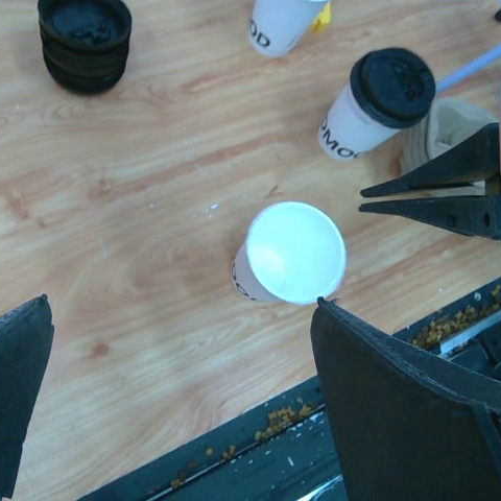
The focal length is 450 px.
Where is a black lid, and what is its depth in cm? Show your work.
Pixel: (390, 77)
Edge pixels: (364, 56), (424, 116)
Span in pixels = sqrt((424 - 364)^2 + (116 - 56)^2) = 85 px
True span ≈ 8.5 cm
Depth = focal length * true span / span in pixels = 450 * 8.5 / 85 = 45.0 cm
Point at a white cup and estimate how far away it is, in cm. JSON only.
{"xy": [267, 25], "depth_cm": 53.3}
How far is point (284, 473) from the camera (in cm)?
44.6
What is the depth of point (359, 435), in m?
0.11
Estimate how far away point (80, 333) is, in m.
0.44
